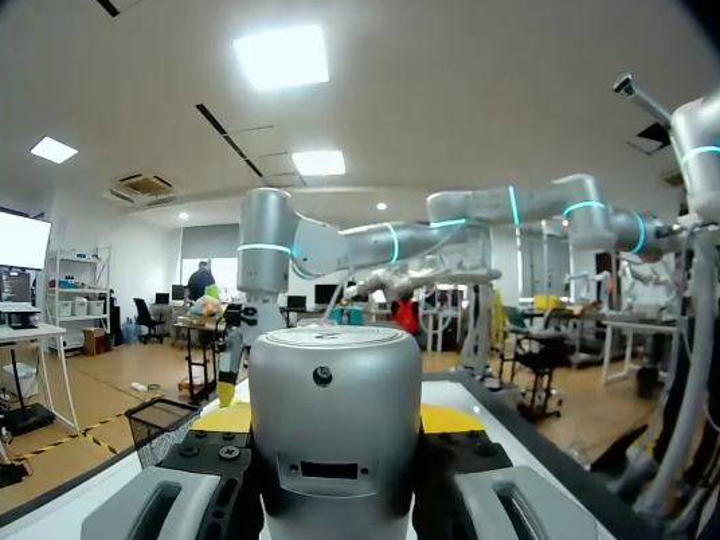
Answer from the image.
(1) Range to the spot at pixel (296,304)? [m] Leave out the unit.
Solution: 4.77
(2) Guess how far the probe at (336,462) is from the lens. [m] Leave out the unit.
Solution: 0.06
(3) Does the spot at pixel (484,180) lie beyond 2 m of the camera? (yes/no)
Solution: yes
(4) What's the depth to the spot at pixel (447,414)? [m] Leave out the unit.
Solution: 0.09
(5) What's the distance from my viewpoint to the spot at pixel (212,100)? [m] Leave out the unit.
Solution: 1.87
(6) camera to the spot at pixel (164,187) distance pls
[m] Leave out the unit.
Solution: 3.46
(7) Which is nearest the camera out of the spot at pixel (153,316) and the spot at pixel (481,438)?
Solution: spot at pixel (481,438)
